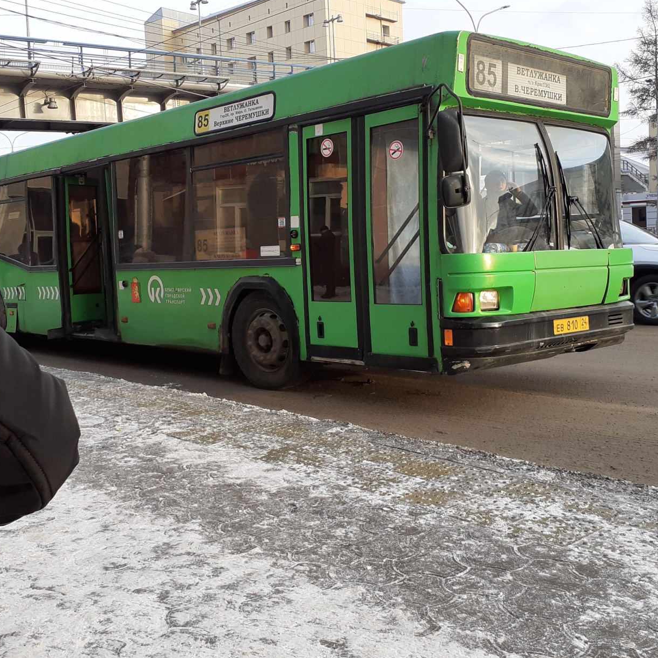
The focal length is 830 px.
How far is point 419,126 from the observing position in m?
6.72

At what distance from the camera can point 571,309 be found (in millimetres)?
7262

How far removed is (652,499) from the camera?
405 cm

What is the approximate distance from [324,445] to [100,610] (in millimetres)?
2362

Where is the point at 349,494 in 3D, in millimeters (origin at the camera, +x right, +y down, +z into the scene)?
(104, 825, 4127)

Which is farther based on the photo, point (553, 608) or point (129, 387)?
point (129, 387)

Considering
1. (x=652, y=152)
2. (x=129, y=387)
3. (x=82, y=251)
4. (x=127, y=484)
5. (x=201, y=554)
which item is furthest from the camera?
(x=652, y=152)

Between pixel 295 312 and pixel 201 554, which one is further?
pixel 295 312

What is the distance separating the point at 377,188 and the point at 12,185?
766 cm

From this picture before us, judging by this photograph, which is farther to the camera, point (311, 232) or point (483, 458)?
point (311, 232)

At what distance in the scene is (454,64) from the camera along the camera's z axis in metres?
6.54

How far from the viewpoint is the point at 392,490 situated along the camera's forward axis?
165 inches

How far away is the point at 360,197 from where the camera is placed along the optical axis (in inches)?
284

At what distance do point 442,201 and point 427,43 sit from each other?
4.34ft

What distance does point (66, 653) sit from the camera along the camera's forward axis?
8.52 ft

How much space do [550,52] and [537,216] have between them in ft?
5.23

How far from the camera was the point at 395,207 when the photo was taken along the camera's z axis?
6986mm

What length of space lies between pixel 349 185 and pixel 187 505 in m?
4.03

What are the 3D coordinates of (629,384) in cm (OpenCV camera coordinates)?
(294, 54, 816)

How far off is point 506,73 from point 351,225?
1.83 meters

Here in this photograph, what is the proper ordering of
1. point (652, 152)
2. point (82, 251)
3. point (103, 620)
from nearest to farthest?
point (103, 620)
point (82, 251)
point (652, 152)

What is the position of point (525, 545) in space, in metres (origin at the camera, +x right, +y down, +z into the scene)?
(0.81, 0.89, 3.45)

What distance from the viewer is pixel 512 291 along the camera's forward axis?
673 centimetres
